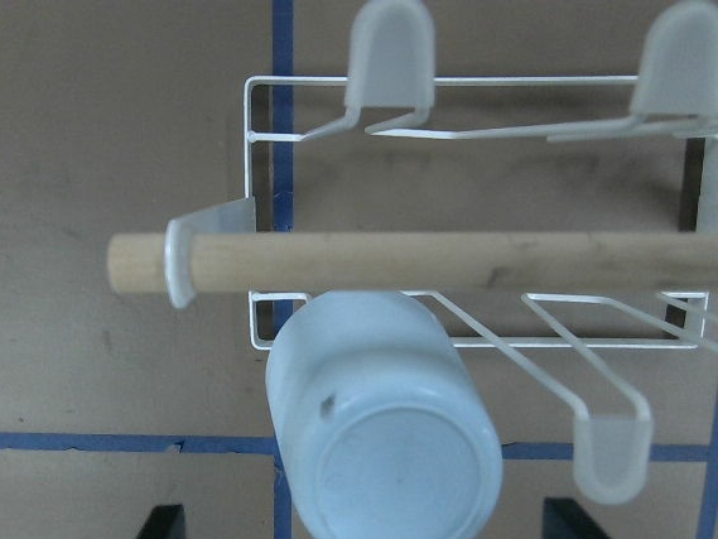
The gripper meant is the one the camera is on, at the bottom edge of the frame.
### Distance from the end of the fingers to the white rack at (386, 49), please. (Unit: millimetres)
about 118 mm

